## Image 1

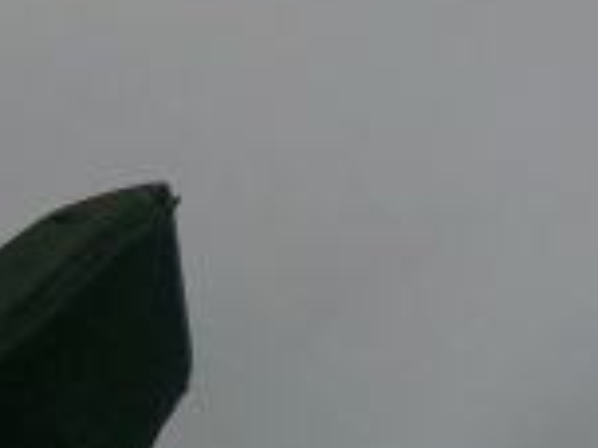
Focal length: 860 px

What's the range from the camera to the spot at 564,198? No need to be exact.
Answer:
approx. 229 millimeters
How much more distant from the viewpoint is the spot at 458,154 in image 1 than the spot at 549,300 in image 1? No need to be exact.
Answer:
approx. 42 millimeters
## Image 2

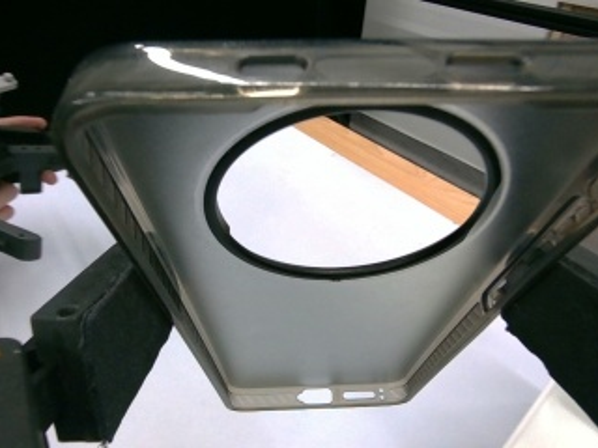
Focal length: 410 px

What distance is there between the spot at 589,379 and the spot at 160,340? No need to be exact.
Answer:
approx. 85 millimeters
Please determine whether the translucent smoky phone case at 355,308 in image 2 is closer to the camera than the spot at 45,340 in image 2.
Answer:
no
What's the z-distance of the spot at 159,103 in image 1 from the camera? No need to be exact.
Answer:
approx. 280 millimeters
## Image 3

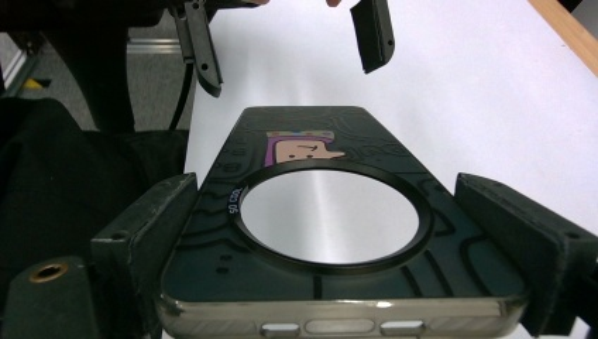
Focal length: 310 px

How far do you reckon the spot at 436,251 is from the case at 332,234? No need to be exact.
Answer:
approx. 178 millimeters
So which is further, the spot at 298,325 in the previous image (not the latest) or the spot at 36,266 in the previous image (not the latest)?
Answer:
the spot at 36,266 in the previous image (not the latest)
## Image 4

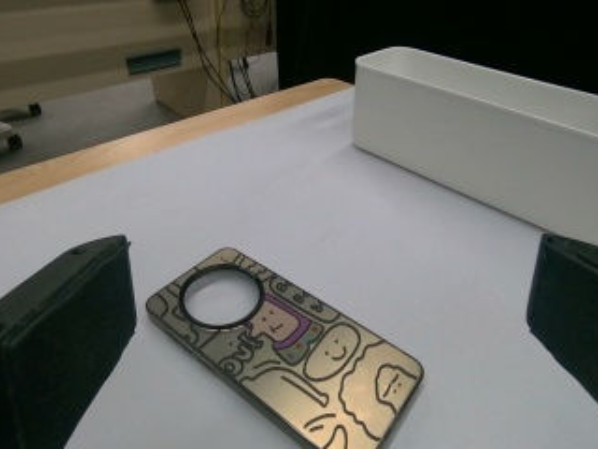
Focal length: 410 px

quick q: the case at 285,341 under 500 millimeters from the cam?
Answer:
yes
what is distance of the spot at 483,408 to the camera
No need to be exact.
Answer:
approx. 226 millimeters
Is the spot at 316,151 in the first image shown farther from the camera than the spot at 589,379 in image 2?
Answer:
yes
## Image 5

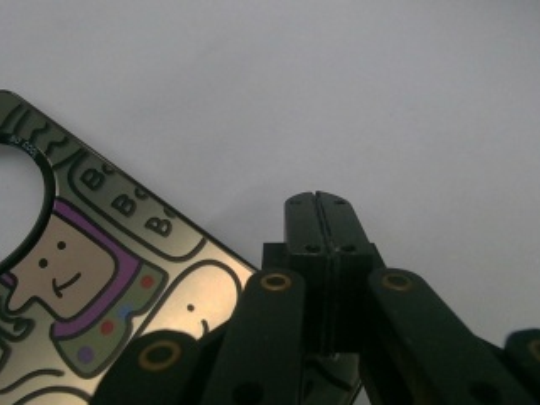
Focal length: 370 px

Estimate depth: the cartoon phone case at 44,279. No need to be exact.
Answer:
approx. 108 millimeters
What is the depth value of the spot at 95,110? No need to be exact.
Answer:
approx. 147 millimeters
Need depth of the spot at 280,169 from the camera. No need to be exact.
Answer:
approx. 136 millimeters
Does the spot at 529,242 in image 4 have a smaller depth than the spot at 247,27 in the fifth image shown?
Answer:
no
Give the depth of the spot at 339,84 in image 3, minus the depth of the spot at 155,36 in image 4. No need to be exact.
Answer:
-1045 millimeters
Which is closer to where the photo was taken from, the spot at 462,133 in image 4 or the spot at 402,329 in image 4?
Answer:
the spot at 402,329 in image 4
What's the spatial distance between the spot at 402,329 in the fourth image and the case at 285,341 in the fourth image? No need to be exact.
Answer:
approx. 80 millimeters
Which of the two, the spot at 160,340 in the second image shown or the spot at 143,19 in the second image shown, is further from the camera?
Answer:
the spot at 143,19 in the second image shown
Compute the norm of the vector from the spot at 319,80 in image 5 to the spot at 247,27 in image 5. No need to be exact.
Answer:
approx. 44 millimeters
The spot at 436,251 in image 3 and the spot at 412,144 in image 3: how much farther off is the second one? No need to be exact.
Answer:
approx. 234 millimeters
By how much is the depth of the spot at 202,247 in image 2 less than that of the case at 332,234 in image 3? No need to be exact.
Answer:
178 millimeters
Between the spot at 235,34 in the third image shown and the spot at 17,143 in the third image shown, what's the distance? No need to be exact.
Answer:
approx. 247 millimeters
